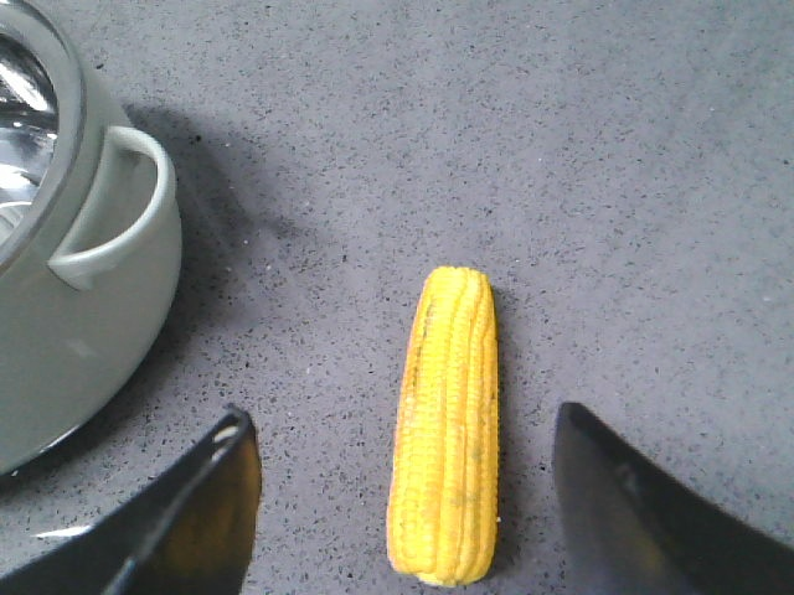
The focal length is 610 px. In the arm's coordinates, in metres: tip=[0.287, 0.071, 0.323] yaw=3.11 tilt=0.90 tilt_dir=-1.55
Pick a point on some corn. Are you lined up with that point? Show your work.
Corn: at (442, 498)
Going straight down, the gripper lands at: (431, 557)
Gap right in the picture ≈ 0.006 m
Gap up in the picture ≈ 0.023 m
Picture right, in the arm's axes = (cos(yaw), sin(yaw)) = (cos(3.11), sin(3.11)) = (-1.000, 0.032)
Picture up, in the arm's axes = (-sin(yaw), cos(yaw)) = (-0.032, -1.000)
Move = gap right × picture right + gap up × picture up = 0.006 × (-1.000, 0.032) + 0.023 × (-0.032, -1.000) = (-0.007, -0.023) m
Goal = tip + move = (0.287, 0.071) + (-0.007, -0.023) = (0.280, 0.048) m
Length of the move = √((-0.007)² + (-0.023)²) = 0.024 m
Lined up (within 0.02 m)? 0.024 ≥ 0.02, so no
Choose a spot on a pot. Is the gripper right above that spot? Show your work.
Pot: at (89, 216)
Going straight down, the gripper lands at: (431, 557)
Gap right in the picture ≈ -0.134 m
Gap up in the picture ≈ 0.128 m
Picture right, in the arm's axes = (cos(yaw), sin(yaw)) = (cos(3.11), sin(3.11)) = (-1.000, 0.032)
Picture up, in the arm's axes = (-sin(yaw), cos(yaw)) = (-0.032, -1.000)
Move = gap right × picture right + gap up × picture up = -0.134 × (-1.000, 0.032) + 0.128 × (-0.032, -1.000) = (0.130, -0.132) m
Goal = tip + move = (0.287, 0.071) + (0.130, -0.132) = (0.417, -0.061) m
Length of the move = √(0.130² + (-0.132)²) = 0.185 m
Lined up (within 0.02 m)? 0.185 ≥ 0.02, so no
